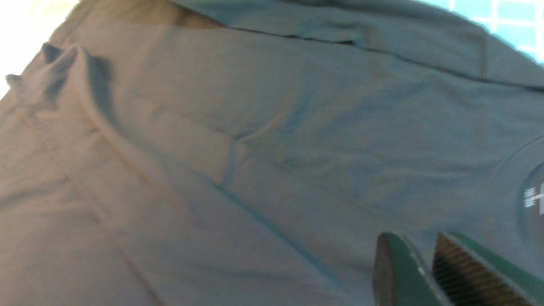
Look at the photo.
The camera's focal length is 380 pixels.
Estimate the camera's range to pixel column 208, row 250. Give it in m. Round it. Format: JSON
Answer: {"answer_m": 0.36}
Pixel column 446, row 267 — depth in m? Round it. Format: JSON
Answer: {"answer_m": 0.10}
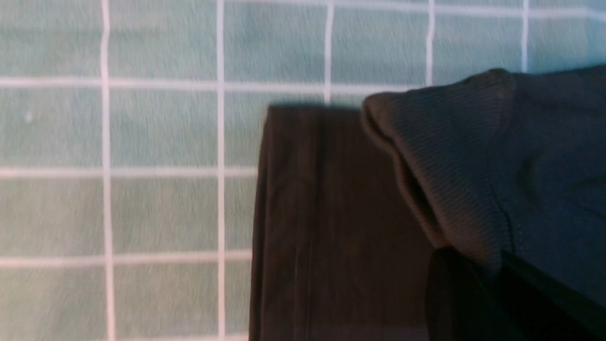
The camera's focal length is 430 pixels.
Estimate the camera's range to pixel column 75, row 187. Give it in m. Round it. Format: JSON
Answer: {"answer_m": 0.18}
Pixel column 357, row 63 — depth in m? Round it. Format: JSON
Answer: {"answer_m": 0.19}
